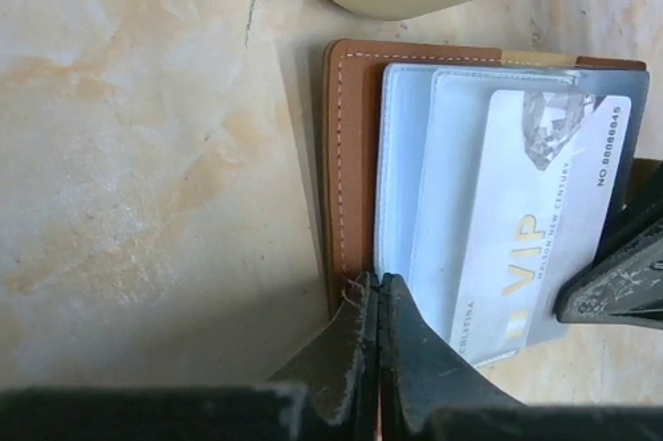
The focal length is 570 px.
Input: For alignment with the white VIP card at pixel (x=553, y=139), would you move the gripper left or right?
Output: right
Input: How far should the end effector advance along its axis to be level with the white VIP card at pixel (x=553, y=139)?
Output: 0.040 m
